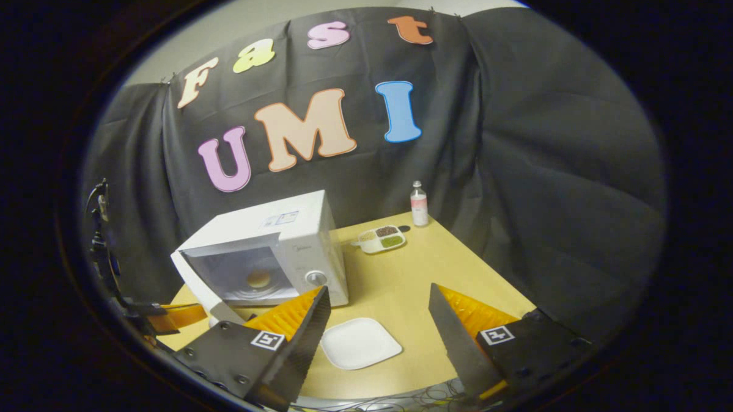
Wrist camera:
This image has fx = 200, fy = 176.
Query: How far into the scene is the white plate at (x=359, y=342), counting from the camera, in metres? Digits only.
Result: 0.302
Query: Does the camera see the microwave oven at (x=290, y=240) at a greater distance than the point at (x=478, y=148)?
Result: No.
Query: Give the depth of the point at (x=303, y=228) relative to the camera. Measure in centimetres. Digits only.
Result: 34.6
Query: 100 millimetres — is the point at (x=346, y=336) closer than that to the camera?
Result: No.
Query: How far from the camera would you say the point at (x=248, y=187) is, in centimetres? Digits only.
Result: 72.4
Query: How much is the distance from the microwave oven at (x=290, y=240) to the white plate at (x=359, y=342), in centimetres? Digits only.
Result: 27.1
